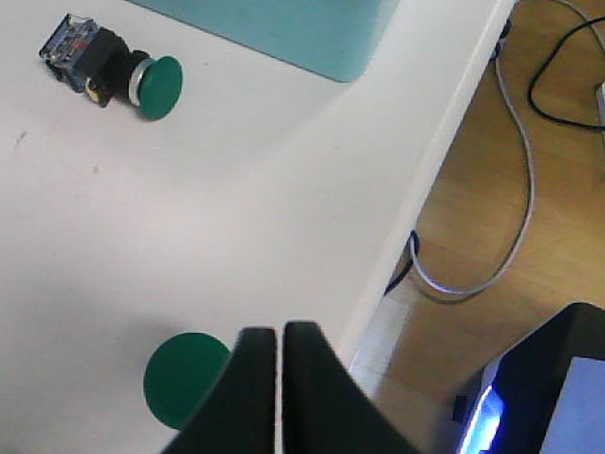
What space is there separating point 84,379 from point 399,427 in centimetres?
79.1

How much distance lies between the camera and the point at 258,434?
0.079 metres

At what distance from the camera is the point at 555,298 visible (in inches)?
43.03

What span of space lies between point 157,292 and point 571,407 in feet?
2.029

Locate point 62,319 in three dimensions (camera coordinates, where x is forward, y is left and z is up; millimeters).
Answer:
(348, 129, -49)

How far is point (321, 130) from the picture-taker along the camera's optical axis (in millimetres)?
376

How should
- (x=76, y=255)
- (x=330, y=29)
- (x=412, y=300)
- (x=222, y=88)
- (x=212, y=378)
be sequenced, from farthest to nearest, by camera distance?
(x=412, y=300), (x=222, y=88), (x=76, y=255), (x=330, y=29), (x=212, y=378)

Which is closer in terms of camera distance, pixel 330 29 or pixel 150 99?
pixel 330 29

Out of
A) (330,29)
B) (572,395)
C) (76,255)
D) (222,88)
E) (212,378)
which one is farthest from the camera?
(572,395)

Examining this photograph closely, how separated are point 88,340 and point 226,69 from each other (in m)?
0.177

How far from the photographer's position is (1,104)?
39.2 centimetres

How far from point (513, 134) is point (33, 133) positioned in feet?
3.201

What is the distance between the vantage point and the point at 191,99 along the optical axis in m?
0.386

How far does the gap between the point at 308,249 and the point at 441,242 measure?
0.811 m

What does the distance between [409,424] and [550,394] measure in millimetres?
260

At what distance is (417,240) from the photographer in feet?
3.708

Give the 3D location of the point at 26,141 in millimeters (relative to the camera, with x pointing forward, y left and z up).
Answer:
(383, 165, 51)

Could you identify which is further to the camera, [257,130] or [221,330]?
[257,130]

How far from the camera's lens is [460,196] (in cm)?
115.3

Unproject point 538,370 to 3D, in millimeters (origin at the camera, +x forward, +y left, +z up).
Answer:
(906, -324, -196)

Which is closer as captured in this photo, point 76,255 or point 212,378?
point 212,378

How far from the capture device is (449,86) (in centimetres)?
38.1

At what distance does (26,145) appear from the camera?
1.254ft
